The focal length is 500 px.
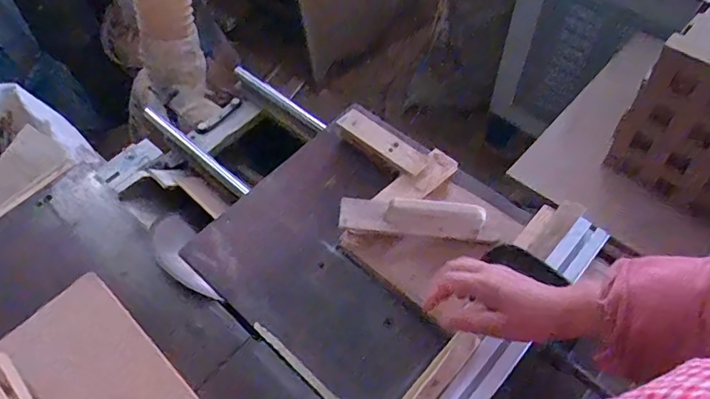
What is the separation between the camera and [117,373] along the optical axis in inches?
22.56

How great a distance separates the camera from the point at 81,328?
59.2 cm

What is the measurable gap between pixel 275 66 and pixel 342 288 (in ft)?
4.427

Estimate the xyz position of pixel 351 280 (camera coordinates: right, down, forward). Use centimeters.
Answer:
(-0.5, 10.2, 63.5)

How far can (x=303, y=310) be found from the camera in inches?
25.02

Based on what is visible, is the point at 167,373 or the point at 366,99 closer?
the point at 167,373

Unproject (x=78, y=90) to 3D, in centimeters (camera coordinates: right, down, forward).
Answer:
(-87.7, -34.7, 159.1)

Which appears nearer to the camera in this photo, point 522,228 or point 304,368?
point 304,368

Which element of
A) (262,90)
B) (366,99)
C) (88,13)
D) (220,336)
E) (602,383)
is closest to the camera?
(602,383)

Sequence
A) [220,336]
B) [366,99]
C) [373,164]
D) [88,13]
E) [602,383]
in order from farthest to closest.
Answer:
[366,99] > [88,13] > [373,164] > [220,336] > [602,383]

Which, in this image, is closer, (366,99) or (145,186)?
(145,186)

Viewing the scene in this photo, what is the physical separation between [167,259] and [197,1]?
1.346 m

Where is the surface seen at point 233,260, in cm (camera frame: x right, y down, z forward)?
(-16.3, 8.2, 67.2)

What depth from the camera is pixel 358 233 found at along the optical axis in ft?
2.121

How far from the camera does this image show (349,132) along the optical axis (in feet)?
2.410

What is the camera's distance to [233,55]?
5.953 feet

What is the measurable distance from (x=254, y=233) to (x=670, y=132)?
598 millimetres

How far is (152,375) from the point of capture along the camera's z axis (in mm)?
575

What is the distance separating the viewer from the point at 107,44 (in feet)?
5.194

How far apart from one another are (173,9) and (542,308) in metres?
0.874

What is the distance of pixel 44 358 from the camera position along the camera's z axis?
0.566 meters

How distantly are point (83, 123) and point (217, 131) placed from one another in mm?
1010

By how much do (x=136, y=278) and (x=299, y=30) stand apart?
1203 millimetres
